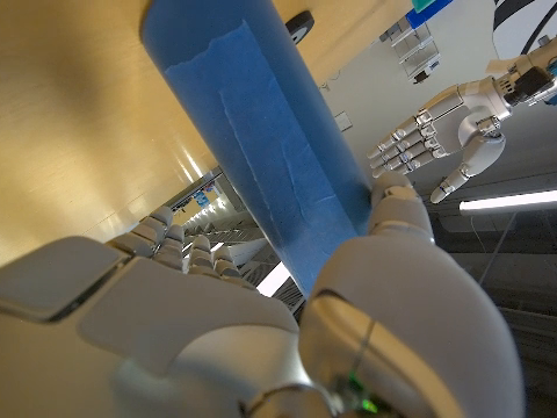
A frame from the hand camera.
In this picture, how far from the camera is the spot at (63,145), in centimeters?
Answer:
about 16cm
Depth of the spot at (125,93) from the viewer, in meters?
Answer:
about 0.16m
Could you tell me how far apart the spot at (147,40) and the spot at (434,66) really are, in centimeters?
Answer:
about 453cm
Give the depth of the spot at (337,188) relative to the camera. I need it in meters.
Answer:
about 0.13m
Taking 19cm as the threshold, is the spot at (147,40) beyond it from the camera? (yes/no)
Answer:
no
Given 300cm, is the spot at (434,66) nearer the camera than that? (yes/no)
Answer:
no
